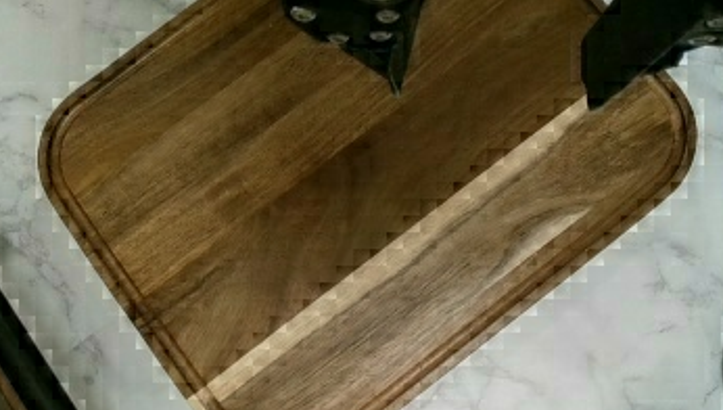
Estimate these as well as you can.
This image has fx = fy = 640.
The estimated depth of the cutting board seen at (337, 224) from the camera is 439 mm.
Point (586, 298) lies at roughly 437 mm from the camera.
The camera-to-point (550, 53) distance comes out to 455 mm.
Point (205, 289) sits 435 mm from the camera.
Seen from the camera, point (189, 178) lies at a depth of 446 mm.
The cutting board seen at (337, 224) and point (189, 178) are 107 mm apart.
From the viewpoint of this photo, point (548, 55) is 455 mm away.
